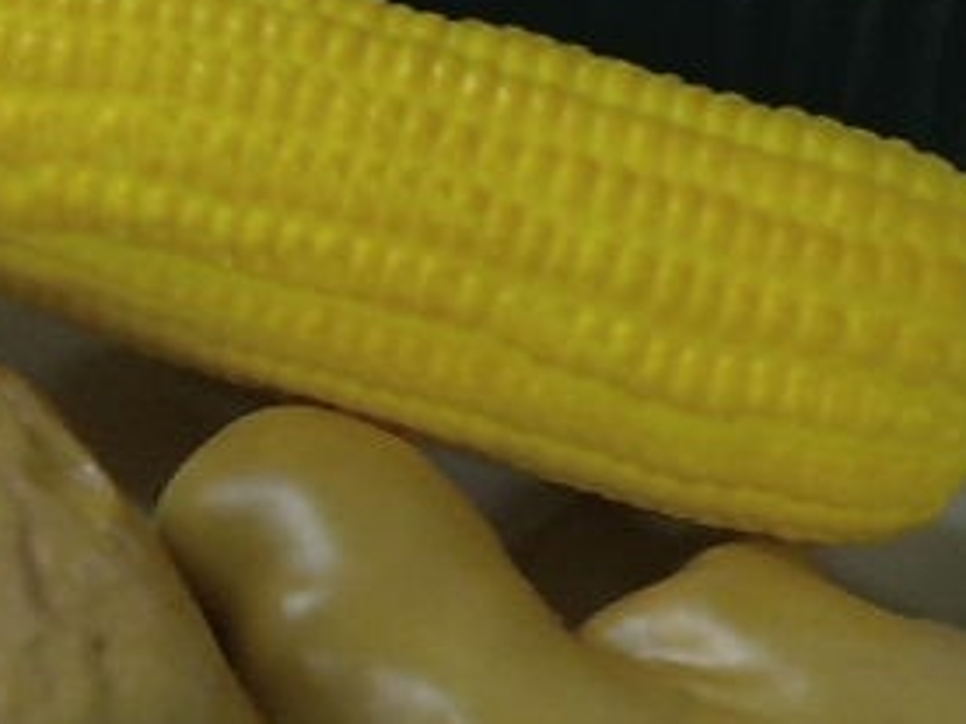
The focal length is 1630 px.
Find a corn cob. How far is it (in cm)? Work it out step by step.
Location: (656, 292)
Edge pixels: (300, 394), (412, 11)
Apparent span = √((412 - 300)² + (394 - 11)²) = 399 px
True span ≈ 4.3 cm
Distance from the camera = focal length × true span / apparent span = 1630 × 4.3 / 399 = 17.6 cm
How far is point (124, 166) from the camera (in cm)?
17.1
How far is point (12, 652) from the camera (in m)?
0.138
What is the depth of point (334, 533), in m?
0.165
